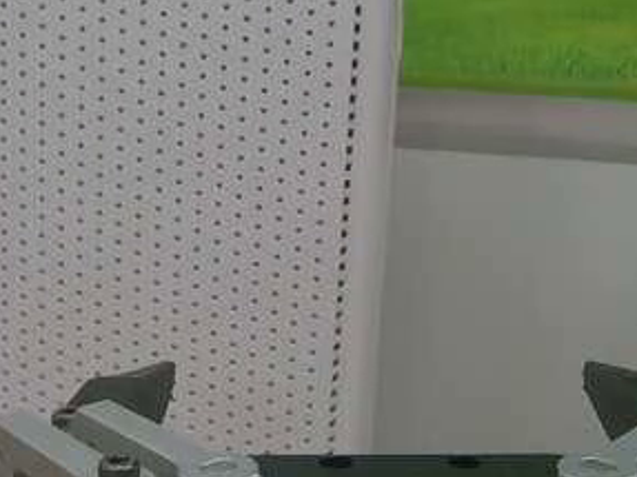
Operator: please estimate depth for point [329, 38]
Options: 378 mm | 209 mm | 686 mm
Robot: 686 mm
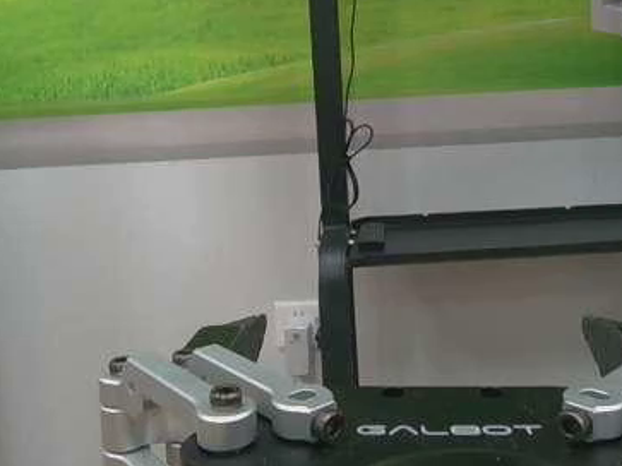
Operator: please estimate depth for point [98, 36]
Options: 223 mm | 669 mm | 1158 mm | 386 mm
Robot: 1158 mm
